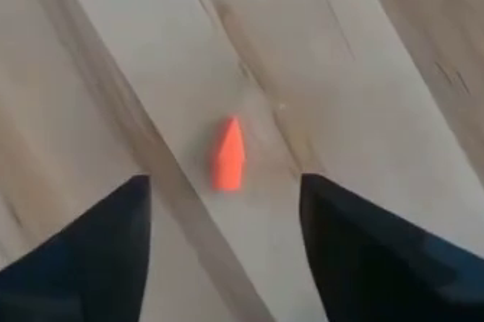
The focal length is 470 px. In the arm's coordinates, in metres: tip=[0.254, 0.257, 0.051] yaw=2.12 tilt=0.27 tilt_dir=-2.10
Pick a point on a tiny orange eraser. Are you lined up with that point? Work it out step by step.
Tiny orange eraser: at (228, 153)
Spot straight below the gripper: (237, 146)
Error right in the picture ~ -0.003 m
Error up in the picture ~ -0.003 m
Picture right, in the arm's axes = (cos(yaw), sin(yaw)) = (cos(2.12), sin(2.12)) = (-0.522, 0.853)
Picture up, in the arm's axes = (-sin(yaw), cos(yaw)) = (-0.853, -0.522)
Move = error right * picture right + error up * picture up = -0.003 * (-0.522, 0.853) + (-0.003) * (-0.853, -0.522) = (0.004, -0.001) m
Target = tip + move = (0.254, 0.257) + (0.004, -0.001) = (0.258, 0.256) m
Distance to move = sqrt(0.004**2 + (-0.001)**2) = 0.004 m
Lined up (within 0.02 m)? 0.004 < 0.02, so yes
